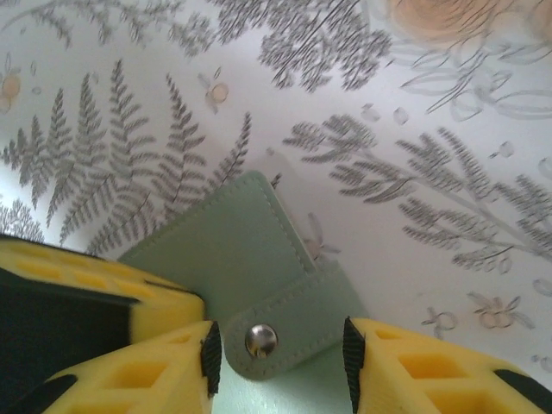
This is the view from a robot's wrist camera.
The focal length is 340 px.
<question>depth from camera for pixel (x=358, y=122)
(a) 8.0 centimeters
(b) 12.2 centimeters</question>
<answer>b</answer>
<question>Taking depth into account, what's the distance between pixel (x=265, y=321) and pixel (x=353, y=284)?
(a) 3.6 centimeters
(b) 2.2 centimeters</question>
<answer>a</answer>
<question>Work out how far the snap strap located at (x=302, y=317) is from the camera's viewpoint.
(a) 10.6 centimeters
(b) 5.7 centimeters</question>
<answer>a</answer>
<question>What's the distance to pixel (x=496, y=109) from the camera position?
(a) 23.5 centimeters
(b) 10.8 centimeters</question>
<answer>b</answer>
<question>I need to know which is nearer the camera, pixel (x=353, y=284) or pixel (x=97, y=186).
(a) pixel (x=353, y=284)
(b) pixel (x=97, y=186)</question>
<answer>a</answer>
